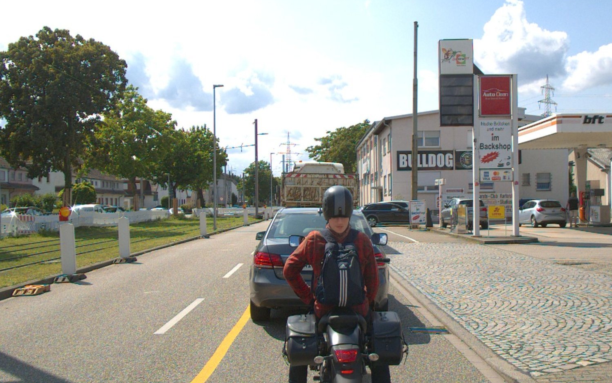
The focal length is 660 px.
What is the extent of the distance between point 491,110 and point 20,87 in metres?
27.8

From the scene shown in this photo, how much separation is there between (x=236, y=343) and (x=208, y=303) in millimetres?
3107

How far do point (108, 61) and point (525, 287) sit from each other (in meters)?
35.4

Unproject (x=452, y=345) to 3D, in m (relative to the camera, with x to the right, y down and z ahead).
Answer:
(1.64, 1.63, 7.30)

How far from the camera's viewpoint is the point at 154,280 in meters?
13.9

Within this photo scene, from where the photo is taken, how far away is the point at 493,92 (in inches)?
1001

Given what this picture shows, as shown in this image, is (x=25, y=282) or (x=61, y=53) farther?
(x=61, y=53)

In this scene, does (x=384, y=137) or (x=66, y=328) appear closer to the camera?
(x=66, y=328)

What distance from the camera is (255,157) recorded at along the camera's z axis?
7022cm

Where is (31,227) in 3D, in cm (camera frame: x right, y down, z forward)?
(-1439, 180, 3525)

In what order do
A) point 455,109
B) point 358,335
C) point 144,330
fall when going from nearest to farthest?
1. point 358,335
2. point 144,330
3. point 455,109

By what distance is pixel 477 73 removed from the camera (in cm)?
2551

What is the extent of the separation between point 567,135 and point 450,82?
8178 mm

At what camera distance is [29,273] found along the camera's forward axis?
15.7m

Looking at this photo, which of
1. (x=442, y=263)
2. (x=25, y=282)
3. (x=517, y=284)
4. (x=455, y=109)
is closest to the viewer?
(x=517, y=284)

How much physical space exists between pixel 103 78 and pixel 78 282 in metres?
30.6

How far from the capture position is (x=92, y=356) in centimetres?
688

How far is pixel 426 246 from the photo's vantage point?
877 inches

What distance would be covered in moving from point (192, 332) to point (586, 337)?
15.2 feet

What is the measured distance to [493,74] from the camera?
83.4 ft

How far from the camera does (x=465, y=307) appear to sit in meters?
9.60

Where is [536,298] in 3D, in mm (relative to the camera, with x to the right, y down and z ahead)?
(3577, 1582, 10073)

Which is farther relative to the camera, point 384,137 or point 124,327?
point 384,137
